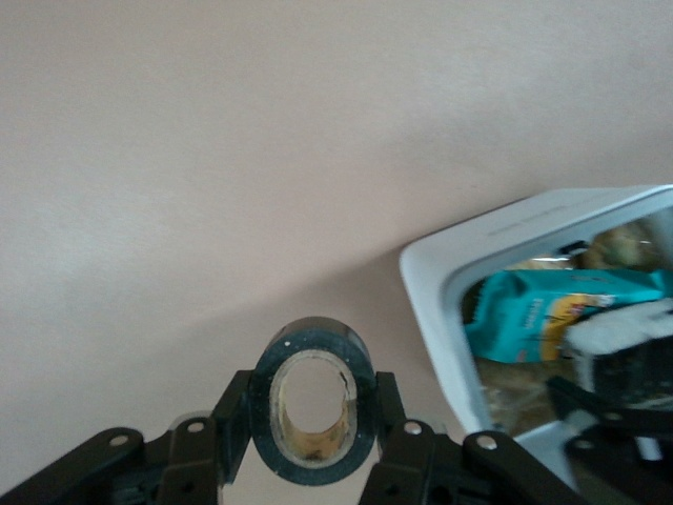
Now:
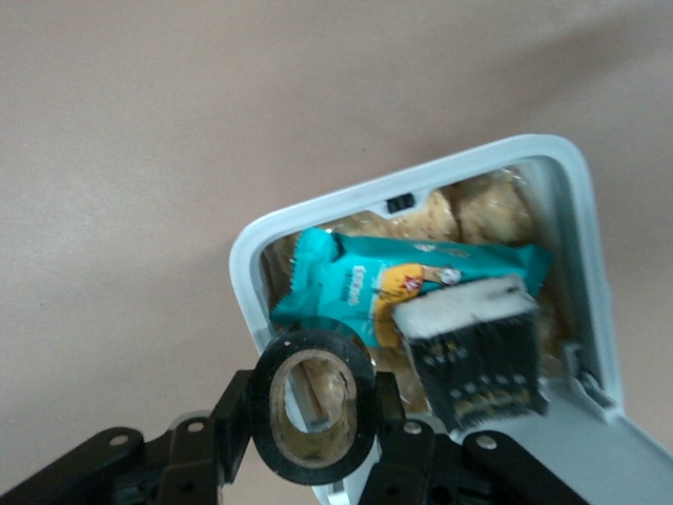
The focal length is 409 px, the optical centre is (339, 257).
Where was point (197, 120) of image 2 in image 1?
[331, 169]
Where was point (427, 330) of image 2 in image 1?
[608, 348]
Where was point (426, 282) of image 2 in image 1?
[588, 307]
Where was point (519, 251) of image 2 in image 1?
[652, 275]
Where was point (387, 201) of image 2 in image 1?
[564, 245]
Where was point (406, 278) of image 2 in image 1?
[572, 305]
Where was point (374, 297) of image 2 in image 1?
[544, 321]
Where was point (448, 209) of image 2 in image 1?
hidden
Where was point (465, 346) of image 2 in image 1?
[640, 359]
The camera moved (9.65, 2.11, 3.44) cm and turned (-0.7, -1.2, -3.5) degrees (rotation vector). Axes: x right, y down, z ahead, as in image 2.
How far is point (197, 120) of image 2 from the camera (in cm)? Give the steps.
In image 1: (331, 169)
Lens distortion: small
Without the rotation = (331, 169) rotated by (0.7, 1.2, 3.5) degrees = (345, 164)
Shift in x = 345 − 197 = 148 px
Pixels from centre = 345 − 339 = 6 px
Depth = (focal length × move right − pixels from centre × move ahead) ÷ shift = (409 × 9.65 − 6 × 3.44) ÷ 148 = (3946.85 − 20.64) ÷ 148 = 3926.21 ÷ 148 = 26.5 cm
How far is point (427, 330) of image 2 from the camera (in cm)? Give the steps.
In image 1: (608, 348)
Lens distortion: small
Without the rotation = (608, 348) rotated by (0.7, 1.2, 3.5) degrees = (614, 361)
Shift in x = 614 − 427 = 187 px
Pixels from centre = 614 − 339 = 275 px
Depth = (focal length × move right − pixels from centre × move ahead) ÷ shift = (409 × 9.65 − 275 × 3.44) ÷ 187 = (3946.85 − 946) ÷ 187 = 3000.85 ÷ 187 = 16.0 cm
